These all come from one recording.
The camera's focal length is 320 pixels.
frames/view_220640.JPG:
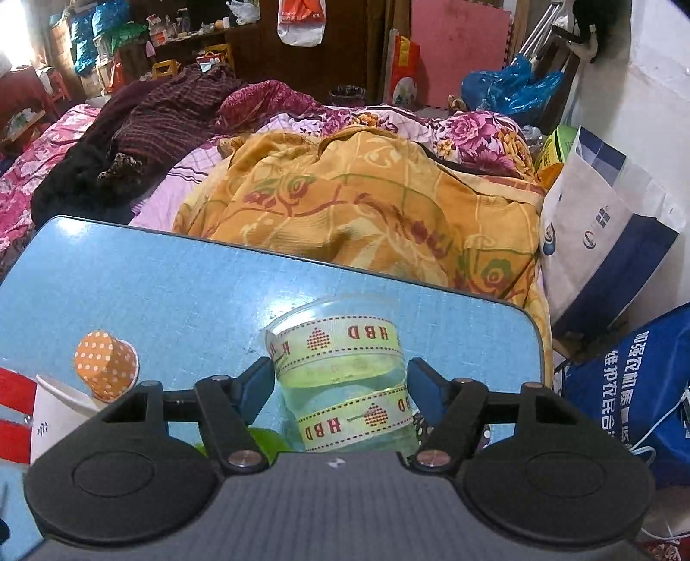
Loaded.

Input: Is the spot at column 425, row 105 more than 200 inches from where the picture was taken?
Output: No
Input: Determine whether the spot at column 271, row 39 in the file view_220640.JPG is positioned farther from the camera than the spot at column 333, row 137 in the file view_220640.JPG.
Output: Yes
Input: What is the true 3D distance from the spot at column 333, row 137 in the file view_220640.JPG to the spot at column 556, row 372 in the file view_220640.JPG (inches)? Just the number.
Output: 29.9
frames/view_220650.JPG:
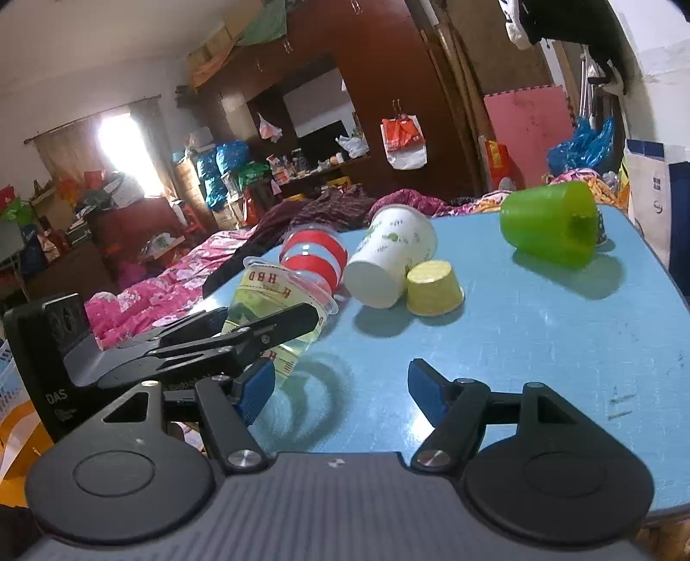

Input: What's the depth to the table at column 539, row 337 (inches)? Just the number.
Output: 7.0
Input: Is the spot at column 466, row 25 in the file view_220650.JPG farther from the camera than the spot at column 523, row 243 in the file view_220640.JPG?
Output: Yes
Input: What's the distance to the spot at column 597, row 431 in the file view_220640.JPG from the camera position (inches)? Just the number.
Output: 2.0
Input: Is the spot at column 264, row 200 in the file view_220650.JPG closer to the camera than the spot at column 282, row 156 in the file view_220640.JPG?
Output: No
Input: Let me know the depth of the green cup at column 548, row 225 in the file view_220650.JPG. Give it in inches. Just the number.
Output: 8.5
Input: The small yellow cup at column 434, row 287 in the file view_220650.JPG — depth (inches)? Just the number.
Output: 9.3
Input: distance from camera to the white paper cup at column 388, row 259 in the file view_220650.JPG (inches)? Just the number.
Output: 9.9
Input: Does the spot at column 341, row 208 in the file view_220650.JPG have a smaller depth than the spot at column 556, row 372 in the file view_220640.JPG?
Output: No
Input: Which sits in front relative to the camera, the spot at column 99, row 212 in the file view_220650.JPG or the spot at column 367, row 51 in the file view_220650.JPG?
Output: spot at column 367, row 51 in the file view_220650.JPG
